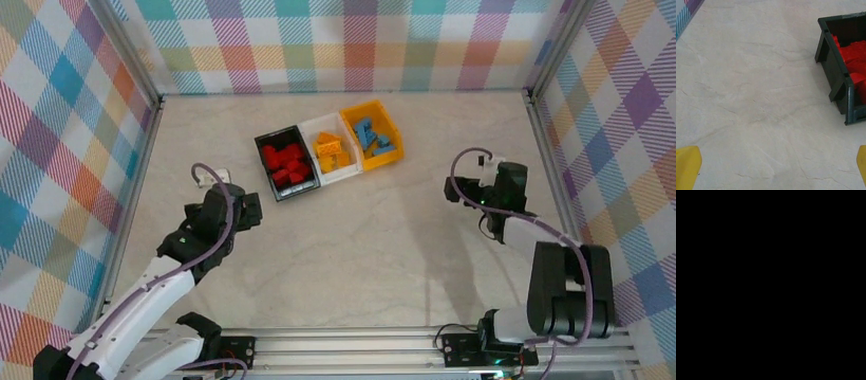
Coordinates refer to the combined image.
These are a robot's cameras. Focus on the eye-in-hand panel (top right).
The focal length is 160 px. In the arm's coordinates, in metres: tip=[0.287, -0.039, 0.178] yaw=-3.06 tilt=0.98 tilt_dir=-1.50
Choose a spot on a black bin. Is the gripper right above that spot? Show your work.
Black bin: at (849, 102)
Spot straight below the gripper: (778, 172)
Error right in the picture ≈ 0.101 m
Error up in the picture ≈ 0.082 m
Picture right, in the arm's axes = (cos(yaw), sin(yaw)) = (cos(-3.06), sin(-3.06)) = (-0.997, -0.082)
Picture up, in the arm's axes = (-sin(yaw), cos(yaw)) = (0.082, -0.997)
Move = error right × picture right + error up × picture up = 0.101 × (-0.997, -0.082) + 0.082 × (0.082, -0.997) = (-0.094, -0.090) m
Target = tip + move = (0.287, -0.039) + (-0.094, -0.090) = (0.193, -0.129) m
Length of the move = √((-0.094)² + (-0.090)²) = 0.130 m
Lined up (within 0.02 m)? 0.130 ≥ 0.02, so no
